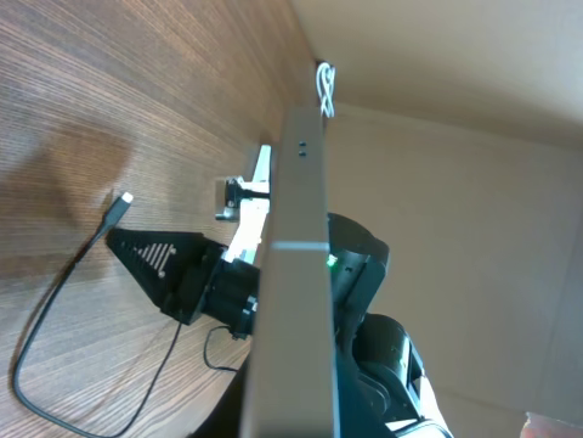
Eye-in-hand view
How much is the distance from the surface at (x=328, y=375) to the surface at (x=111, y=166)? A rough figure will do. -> 31 cm.
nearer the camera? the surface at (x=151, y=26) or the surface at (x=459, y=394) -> The surface at (x=151, y=26).
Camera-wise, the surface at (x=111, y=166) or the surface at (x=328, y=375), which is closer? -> The surface at (x=328, y=375).
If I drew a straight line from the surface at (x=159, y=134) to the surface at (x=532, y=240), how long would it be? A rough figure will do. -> 88 cm.
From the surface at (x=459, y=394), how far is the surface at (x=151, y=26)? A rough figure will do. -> 99 cm.
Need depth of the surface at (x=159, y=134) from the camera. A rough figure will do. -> 38 cm.
